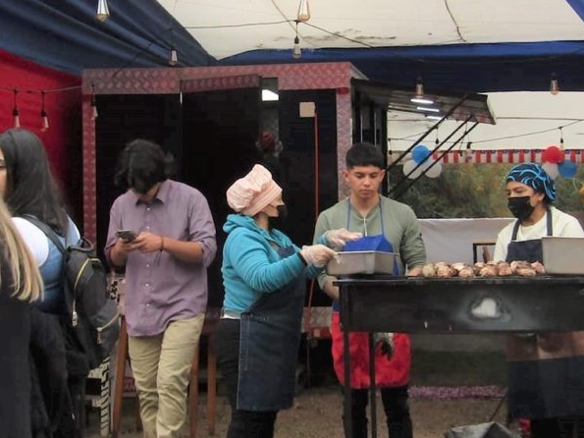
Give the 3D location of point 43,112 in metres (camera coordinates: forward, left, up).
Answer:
(8.09, 1.76, 0.75)

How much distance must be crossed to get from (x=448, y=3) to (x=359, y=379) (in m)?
3.96

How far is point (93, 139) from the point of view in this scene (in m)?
7.93

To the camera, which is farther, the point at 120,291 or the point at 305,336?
the point at 305,336

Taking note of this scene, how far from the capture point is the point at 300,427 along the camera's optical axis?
23.2 feet

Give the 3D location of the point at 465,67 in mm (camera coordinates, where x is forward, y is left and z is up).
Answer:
(10480, -1555, 1362)

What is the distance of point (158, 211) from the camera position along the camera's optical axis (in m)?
5.64

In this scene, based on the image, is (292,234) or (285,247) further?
(292,234)

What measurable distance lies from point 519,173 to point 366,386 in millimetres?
1165

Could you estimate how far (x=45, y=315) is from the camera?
331 centimetres

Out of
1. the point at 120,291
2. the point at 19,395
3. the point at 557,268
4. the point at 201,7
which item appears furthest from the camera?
the point at 201,7

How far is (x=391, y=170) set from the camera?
1013 cm

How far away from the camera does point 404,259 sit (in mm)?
5419

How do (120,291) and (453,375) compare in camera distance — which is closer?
(120,291)

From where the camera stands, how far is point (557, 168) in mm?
10465

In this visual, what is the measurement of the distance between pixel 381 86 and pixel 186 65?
197 centimetres

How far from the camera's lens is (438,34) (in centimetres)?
963

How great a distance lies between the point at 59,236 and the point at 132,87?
4.59 meters

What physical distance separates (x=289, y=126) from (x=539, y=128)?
5573 millimetres

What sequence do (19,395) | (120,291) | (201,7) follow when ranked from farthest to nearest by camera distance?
(201,7) → (120,291) → (19,395)

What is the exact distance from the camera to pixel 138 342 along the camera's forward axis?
5.62 metres

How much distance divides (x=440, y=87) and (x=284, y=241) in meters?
5.82

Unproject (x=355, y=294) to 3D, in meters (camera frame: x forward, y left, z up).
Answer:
(4.45, -0.24, -0.29)
